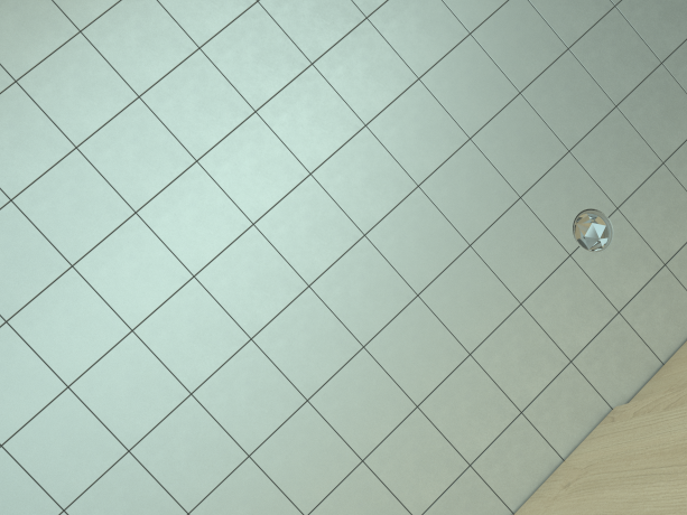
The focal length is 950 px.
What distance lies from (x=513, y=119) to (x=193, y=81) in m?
1.36

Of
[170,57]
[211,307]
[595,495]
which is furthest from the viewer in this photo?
[170,57]

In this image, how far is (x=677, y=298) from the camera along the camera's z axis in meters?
4.32

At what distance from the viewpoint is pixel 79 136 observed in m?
3.74

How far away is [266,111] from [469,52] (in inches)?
37.0

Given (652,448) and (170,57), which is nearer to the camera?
(652,448)

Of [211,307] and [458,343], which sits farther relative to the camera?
[458,343]

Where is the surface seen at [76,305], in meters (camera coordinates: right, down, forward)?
(-0.99, 0.17, 3.54)

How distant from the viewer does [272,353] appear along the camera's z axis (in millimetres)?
3710

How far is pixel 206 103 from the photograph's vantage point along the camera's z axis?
3.94 meters

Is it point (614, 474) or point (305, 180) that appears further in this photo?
point (305, 180)

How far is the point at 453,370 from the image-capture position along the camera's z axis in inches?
154

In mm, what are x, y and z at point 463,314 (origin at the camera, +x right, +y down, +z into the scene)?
(491, 237, 3998)

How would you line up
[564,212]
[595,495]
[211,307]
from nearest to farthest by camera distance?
[595,495] → [211,307] → [564,212]

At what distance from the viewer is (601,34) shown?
4581mm

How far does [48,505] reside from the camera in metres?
3.29

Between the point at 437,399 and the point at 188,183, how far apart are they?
51.0 inches

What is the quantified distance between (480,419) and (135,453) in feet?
4.61

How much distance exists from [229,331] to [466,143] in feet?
4.31

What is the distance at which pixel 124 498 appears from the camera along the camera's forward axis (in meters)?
3.37

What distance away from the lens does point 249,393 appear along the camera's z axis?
363cm

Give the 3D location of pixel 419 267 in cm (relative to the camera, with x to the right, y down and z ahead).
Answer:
(31, 5, 400)

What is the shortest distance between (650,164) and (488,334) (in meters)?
1.12
